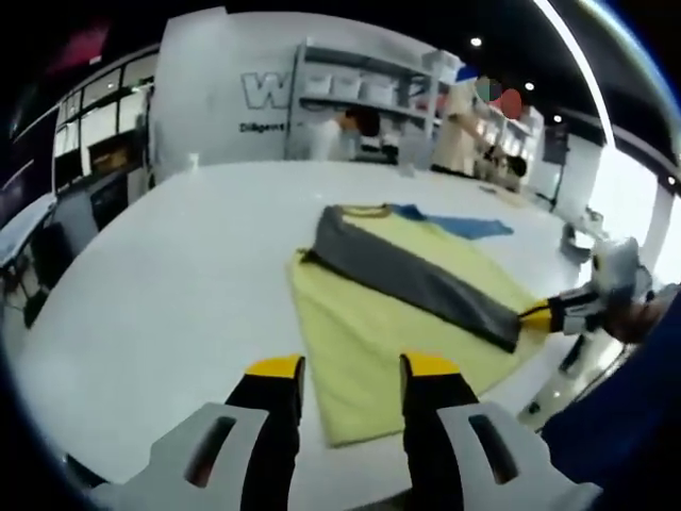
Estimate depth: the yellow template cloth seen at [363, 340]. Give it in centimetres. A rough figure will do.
Somewhere near 21 centimetres.
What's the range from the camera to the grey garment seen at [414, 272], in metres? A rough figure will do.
The grey garment seen at [414, 272] sits about 0.32 metres away.
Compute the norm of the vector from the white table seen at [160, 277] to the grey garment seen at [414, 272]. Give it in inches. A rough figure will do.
About 14 inches apart.
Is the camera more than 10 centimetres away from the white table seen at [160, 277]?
yep
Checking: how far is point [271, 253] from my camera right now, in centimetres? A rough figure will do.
Its depth is about 32 centimetres.
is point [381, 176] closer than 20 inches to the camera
nope
